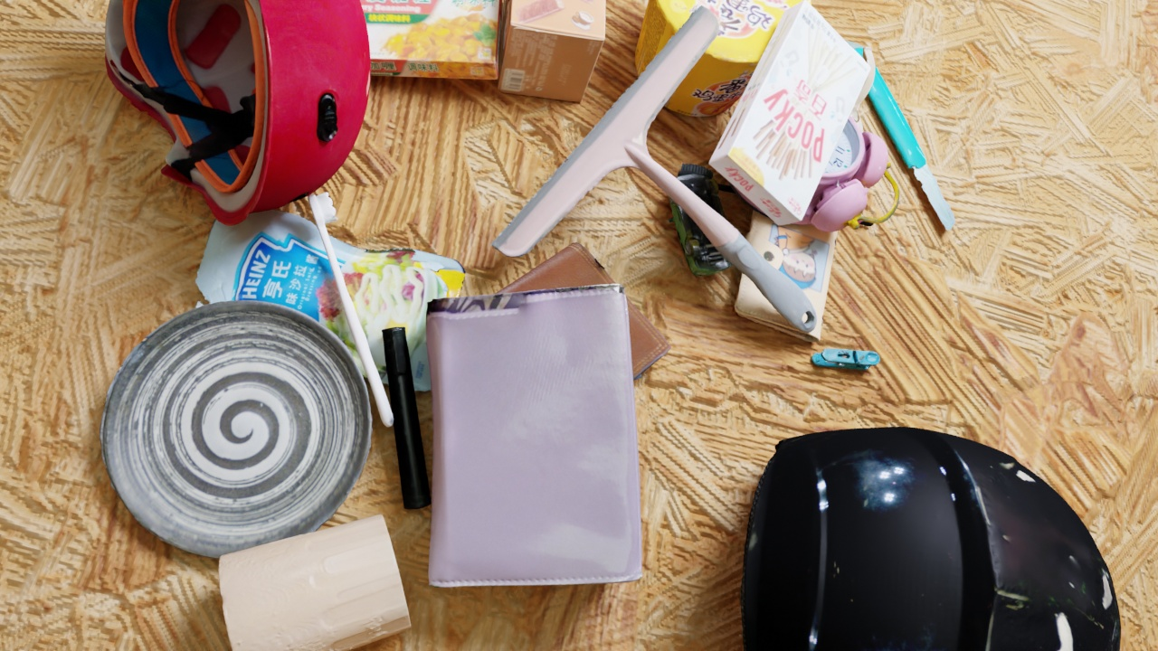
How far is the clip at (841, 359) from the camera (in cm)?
70.7
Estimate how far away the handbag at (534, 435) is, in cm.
58.0
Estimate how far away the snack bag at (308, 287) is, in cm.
62.3
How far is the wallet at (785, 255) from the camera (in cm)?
72.1
